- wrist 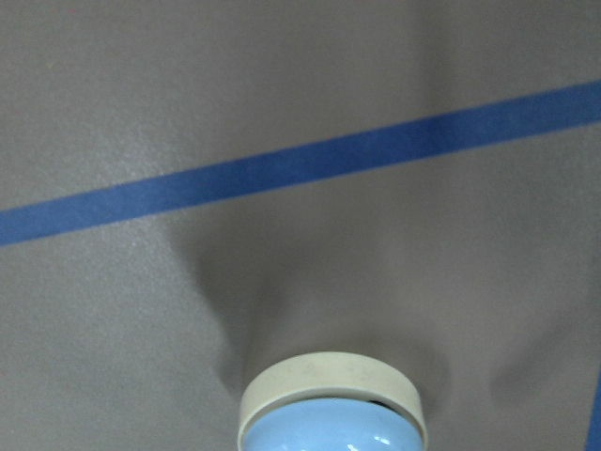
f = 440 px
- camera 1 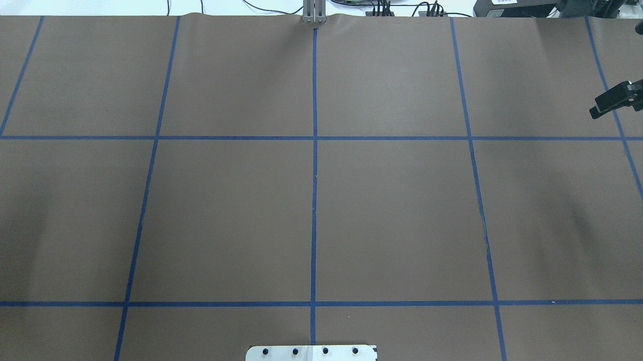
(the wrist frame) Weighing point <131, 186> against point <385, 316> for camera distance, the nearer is point <131, 186>.
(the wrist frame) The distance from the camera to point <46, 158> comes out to 11.4 centimetres.
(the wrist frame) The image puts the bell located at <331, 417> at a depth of 13.4 centimetres.
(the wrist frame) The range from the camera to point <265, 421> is 14.0 centimetres.
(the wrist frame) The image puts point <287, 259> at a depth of 13.2 centimetres.
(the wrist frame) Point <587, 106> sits 10.6 centimetres from the camera.
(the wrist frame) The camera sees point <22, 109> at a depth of 10.7 centimetres.
